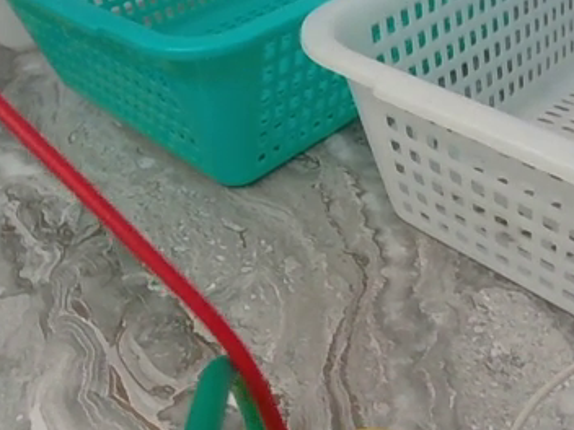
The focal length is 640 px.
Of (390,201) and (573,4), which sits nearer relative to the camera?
(390,201)

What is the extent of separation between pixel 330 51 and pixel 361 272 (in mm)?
107

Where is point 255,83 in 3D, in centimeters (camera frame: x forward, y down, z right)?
(29.6, -6.1, -1.4)

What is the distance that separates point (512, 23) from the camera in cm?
35.8

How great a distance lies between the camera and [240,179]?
34.6 centimetres

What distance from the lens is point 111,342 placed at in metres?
0.279

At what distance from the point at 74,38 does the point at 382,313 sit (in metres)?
0.225

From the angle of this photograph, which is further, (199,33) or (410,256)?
(199,33)

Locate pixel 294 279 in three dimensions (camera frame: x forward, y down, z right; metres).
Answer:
(0.299, 0.030, 0.004)

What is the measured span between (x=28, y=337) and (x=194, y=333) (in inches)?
2.95

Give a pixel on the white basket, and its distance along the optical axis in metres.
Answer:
(519, 176), 0.218 metres

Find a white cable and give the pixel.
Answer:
(553,380)

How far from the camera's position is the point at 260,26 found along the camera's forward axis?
26.5 cm

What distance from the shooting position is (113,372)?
267 mm

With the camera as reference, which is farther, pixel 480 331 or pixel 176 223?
pixel 176 223

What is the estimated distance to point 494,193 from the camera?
23.6cm

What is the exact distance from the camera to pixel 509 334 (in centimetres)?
26.4

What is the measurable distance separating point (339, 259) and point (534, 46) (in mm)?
187

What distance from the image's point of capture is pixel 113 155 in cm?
39.1
